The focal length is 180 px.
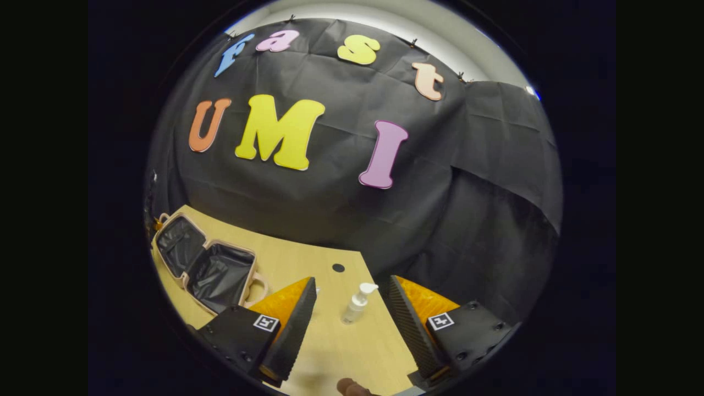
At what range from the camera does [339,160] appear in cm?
74.5

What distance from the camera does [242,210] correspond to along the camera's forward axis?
0.76 meters

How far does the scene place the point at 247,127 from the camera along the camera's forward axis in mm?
607

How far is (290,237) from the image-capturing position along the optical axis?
33.69 inches

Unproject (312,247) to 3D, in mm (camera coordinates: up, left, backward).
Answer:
(-178, 178, -861)

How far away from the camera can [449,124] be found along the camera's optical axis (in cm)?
78.0

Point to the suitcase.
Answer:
(205, 264)

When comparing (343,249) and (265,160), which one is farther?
(343,249)

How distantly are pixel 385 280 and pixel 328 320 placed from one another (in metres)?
0.71

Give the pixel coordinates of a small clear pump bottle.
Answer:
[358, 303]

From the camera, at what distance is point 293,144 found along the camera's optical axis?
686 mm

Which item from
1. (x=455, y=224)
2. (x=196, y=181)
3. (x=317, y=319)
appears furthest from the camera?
(x=455, y=224)

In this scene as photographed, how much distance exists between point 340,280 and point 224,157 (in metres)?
0.81

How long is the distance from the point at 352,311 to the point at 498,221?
78.6 centimetres

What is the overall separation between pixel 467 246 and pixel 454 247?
0.09 m

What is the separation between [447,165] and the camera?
881 millimetres

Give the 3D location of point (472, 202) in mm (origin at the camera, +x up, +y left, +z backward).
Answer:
(75, -657, -798)

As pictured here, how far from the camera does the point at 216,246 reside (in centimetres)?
52.7

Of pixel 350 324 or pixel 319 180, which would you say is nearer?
pixel 350 324
